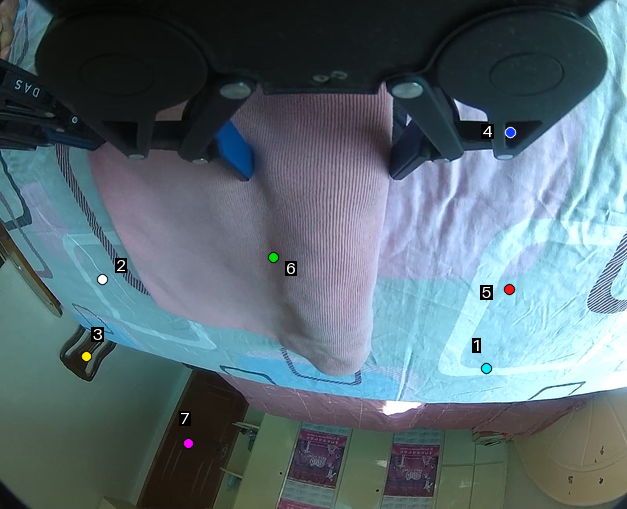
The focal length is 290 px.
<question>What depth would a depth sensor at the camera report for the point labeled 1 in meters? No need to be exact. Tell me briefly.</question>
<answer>Around 0.30 m.</answer>
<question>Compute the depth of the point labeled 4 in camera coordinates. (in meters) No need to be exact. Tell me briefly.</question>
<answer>About 0.08 m from the camera.</answer>
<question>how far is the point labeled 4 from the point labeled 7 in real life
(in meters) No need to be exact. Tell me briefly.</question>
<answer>Straight line: 3.44 m.</answer>
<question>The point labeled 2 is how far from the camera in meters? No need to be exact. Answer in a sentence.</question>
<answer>It's about 0.37 m away.</answer>
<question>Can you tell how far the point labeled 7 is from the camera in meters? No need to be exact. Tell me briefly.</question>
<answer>Depth: 2.33 m.</answer>
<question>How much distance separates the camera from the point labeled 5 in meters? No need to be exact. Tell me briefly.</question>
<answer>About 0.21 m.</answer>
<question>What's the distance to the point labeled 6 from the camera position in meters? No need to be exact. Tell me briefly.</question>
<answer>Approximately 0.19 m.</answer>
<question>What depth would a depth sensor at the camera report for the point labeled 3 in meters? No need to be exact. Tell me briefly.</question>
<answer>Looks like 1.64 m.</answer>
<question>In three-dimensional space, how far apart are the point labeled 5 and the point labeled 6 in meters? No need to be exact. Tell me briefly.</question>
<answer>Approximately 0.19 m.</answer>
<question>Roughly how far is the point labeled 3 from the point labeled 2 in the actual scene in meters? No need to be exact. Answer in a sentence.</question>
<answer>It comes to 2.14 m.</answer>
